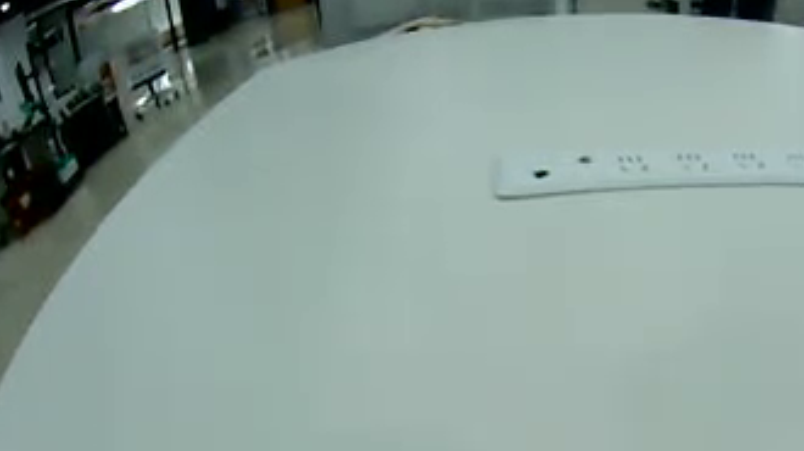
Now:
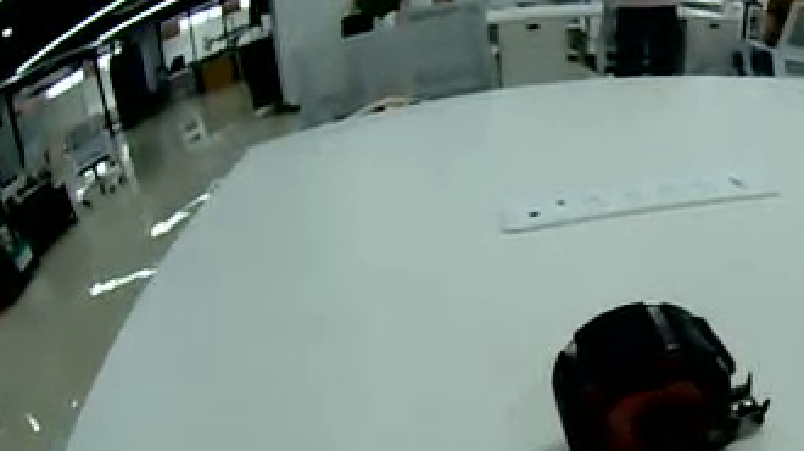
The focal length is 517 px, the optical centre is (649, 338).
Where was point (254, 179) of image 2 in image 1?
[246, 106]
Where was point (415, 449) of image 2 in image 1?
out of view
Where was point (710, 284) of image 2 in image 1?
[792, 330]
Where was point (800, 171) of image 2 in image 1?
out of view
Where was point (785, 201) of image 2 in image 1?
out of view
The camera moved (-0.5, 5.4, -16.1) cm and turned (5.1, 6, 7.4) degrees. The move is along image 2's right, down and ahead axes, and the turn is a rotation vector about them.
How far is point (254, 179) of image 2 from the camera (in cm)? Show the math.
Same point in image 1: (246, 106)
Lens distortion: too large to triangulate
Depth: about 60.7 cm
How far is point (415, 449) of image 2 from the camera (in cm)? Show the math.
Same point in image 1: out of view, so can't triangulate
Depth: about 27.3 cm
